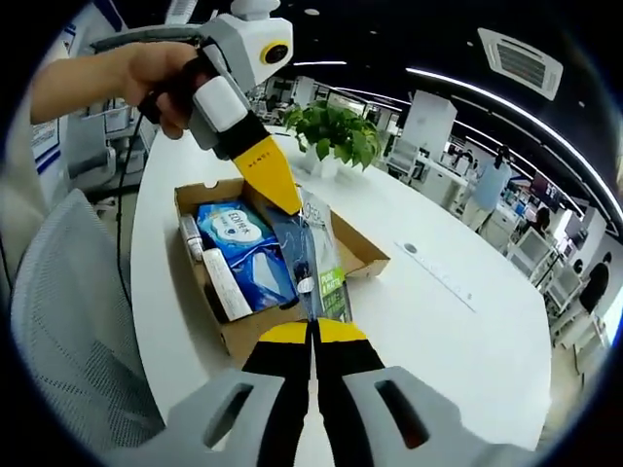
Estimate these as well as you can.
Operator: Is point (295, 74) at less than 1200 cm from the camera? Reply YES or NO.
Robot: YES
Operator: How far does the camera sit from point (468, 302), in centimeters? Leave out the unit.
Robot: 36.6
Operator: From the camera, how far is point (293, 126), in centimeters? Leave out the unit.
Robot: 70.4
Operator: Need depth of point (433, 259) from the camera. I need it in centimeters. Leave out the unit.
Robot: 48.3
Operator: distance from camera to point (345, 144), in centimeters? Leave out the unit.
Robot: 64.9
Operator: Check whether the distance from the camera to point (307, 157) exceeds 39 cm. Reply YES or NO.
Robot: YES
